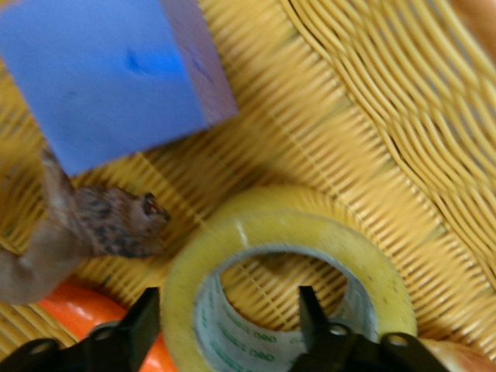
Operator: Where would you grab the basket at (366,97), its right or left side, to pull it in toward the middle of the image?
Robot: Left.
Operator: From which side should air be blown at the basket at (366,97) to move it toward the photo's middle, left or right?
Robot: Right.
